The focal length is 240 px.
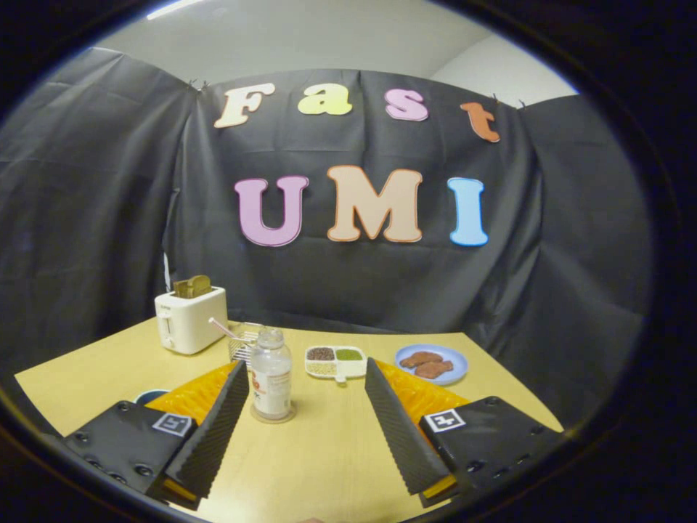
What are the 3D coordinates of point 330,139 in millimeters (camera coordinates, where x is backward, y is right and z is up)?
(-828, -50, 557)

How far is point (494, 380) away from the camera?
0.428 m

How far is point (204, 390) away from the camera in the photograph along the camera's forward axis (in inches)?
3.34

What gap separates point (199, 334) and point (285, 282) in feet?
1.409

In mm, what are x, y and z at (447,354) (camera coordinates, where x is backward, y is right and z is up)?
(-549, 273, -275)

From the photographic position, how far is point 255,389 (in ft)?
0.912

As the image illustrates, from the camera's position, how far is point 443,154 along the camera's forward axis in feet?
2.667

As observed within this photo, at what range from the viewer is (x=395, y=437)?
0.246ft

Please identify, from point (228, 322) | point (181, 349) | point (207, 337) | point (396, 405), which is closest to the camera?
point (396, 405)

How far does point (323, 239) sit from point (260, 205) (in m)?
0.295

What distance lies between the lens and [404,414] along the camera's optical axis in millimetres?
78

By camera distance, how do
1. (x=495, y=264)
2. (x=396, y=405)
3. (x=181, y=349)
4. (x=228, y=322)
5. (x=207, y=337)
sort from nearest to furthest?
(x=396, y=405) → (x=181, y=349) → (x=207, y=337) → (x=228, y=322) → (x=495, y=264)

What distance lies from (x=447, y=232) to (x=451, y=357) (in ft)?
1.659

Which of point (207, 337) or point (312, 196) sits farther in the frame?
point (312, 196)

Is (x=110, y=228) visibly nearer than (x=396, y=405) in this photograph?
No

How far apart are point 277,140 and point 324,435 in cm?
108.0

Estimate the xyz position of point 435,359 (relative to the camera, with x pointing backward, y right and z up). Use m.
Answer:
(-0.527, 0.229, -0.275)

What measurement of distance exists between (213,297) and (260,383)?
385mm

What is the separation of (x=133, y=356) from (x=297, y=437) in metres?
0.477

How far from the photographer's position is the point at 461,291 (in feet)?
2.702

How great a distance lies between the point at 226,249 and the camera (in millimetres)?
880

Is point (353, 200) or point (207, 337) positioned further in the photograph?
point (353, 200)

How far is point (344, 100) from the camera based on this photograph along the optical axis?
81.7 centimetres
